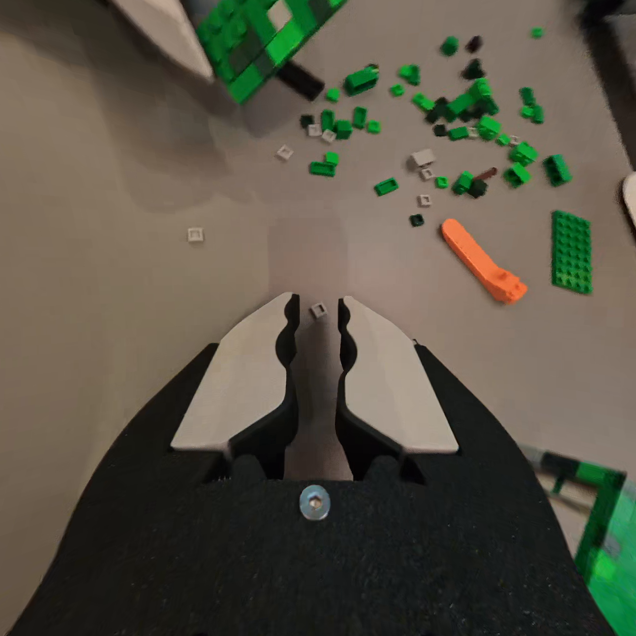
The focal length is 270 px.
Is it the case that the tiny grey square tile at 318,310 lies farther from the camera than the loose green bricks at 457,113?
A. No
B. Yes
A
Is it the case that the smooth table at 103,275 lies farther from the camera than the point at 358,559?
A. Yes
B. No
A
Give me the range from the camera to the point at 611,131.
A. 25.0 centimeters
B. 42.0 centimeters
A
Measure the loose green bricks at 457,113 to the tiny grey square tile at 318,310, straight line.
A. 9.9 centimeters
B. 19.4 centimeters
B
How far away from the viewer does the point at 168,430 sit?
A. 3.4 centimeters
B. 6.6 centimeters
B
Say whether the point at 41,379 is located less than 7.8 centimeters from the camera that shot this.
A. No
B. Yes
A
